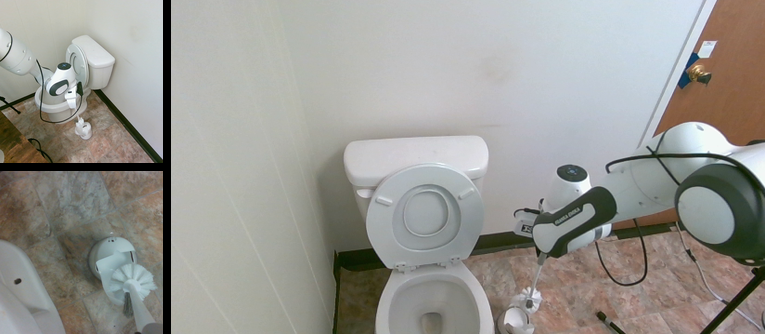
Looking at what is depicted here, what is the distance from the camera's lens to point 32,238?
72.3cm

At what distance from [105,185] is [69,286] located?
0.315m

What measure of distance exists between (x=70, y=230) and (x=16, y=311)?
391 mm

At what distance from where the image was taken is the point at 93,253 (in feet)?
2.179

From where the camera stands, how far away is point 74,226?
0.717 metres

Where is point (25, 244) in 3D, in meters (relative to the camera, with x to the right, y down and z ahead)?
(-0.161, -0.023, 0.723)

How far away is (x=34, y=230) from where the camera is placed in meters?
0.724

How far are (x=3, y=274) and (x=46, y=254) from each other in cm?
12.6

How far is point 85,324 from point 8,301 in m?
0.366

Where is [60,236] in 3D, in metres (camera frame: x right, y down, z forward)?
(-0.062, -0.048, 0.717)

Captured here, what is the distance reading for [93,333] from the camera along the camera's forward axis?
681 mm

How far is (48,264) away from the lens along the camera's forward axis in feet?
2.335

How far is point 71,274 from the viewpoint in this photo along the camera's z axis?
70.3cm

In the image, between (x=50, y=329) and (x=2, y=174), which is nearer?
(x=50, y=329)

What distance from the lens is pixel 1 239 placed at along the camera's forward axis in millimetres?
731

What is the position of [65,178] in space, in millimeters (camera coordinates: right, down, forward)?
(-47, -219, 730)

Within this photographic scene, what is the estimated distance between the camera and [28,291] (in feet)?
2.256

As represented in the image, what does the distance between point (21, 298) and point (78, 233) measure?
24.0 cm

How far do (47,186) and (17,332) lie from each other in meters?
0.497
